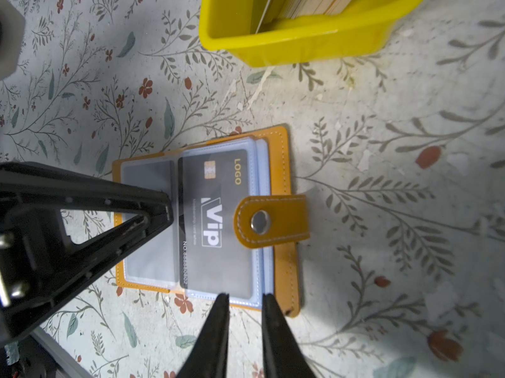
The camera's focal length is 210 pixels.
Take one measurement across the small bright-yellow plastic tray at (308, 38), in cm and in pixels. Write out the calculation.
True size ~ 8.8 cm
Edges: (199, 33), (390, 33)
Size in the image = 390 - 199 = 191 px
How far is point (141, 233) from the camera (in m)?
0.121
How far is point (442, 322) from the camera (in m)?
0.095
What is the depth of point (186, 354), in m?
0.161
